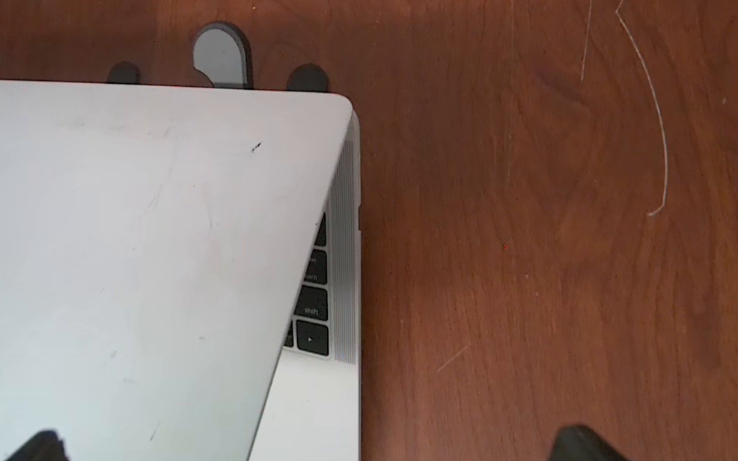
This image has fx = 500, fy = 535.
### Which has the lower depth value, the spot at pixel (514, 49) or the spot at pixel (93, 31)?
The spot at pixel (514, 49)

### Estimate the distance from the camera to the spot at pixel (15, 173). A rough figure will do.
220 mm

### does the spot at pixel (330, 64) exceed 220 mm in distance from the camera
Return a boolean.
True

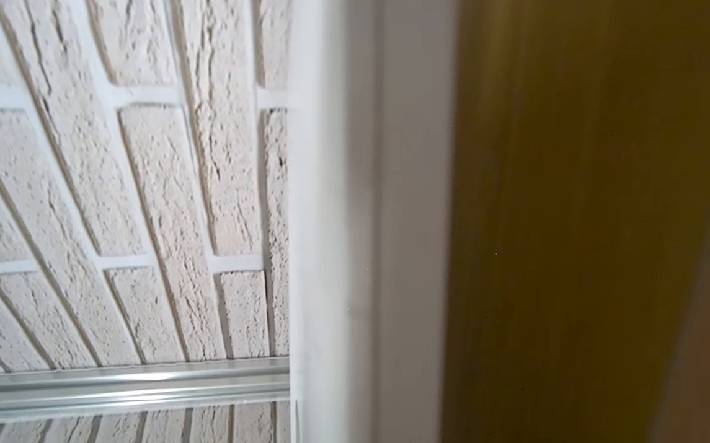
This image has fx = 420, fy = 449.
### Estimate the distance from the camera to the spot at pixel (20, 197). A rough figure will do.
300 mm

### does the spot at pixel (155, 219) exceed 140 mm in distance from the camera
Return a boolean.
True

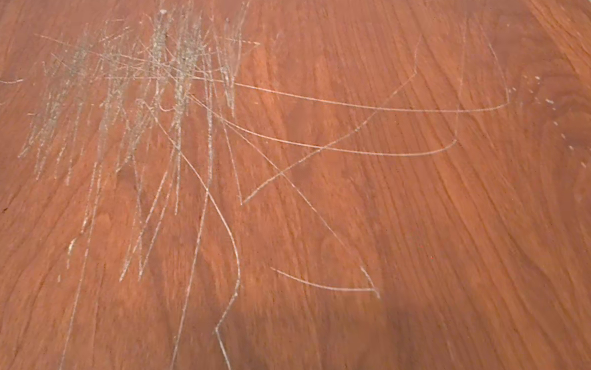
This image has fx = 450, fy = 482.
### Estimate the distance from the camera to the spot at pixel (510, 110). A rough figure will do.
258 mm

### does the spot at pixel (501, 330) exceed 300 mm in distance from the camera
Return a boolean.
False

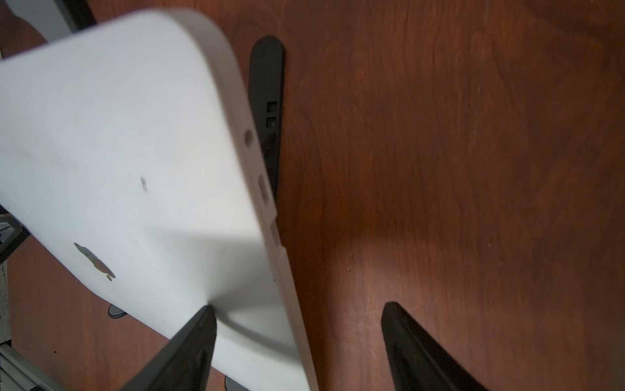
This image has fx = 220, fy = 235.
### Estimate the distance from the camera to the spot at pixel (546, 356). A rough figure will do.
108 mm

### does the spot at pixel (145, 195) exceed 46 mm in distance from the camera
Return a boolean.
True

